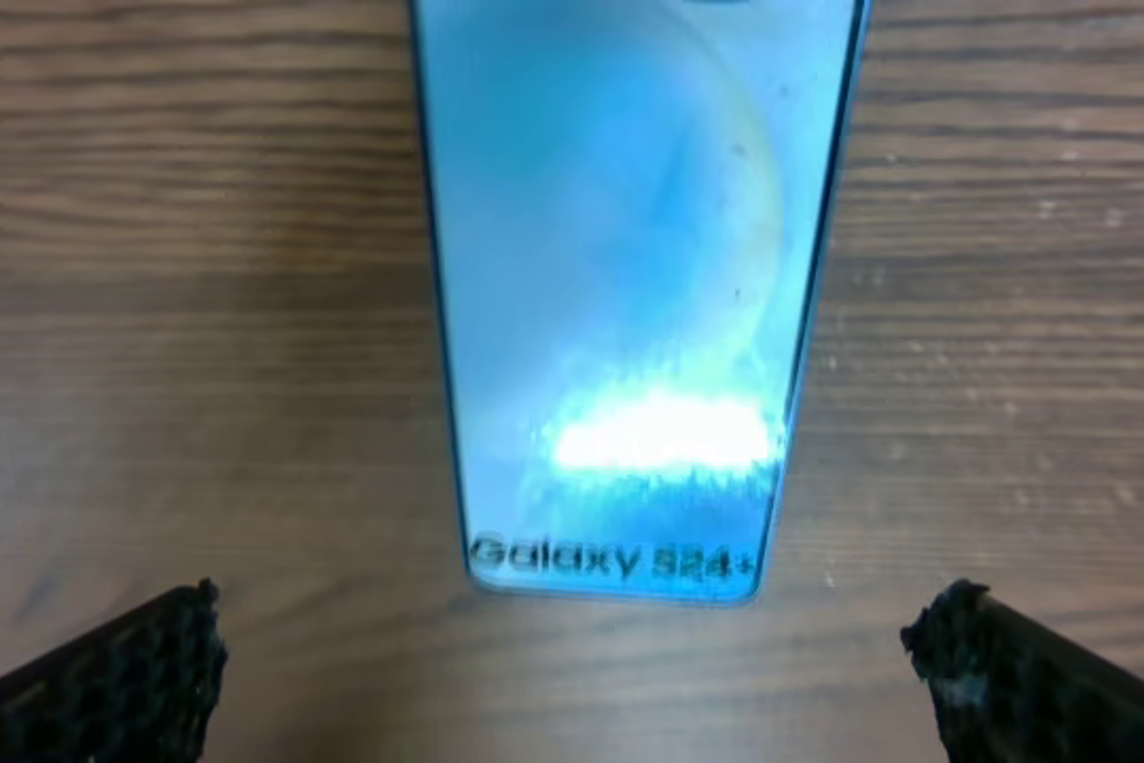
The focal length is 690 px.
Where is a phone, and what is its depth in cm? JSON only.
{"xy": [638, 117], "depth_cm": 12.0}
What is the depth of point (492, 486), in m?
0.162
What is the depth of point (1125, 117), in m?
0.121
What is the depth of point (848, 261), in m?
0.138
